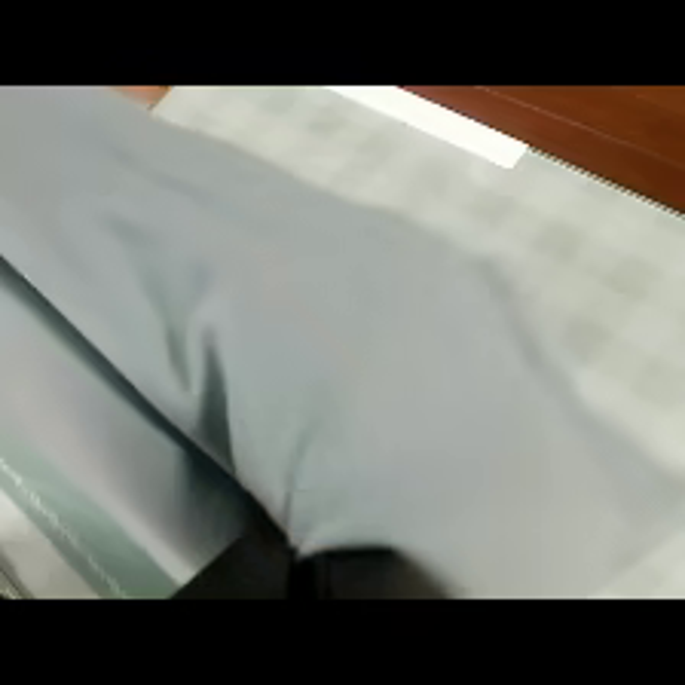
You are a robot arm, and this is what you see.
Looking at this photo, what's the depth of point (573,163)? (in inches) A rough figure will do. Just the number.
27
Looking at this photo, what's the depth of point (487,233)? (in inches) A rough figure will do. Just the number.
27
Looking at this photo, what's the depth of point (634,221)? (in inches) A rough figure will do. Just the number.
25
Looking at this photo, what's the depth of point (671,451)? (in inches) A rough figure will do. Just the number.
22
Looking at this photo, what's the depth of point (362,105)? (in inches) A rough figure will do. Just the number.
31
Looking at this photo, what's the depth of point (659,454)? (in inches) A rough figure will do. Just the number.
22
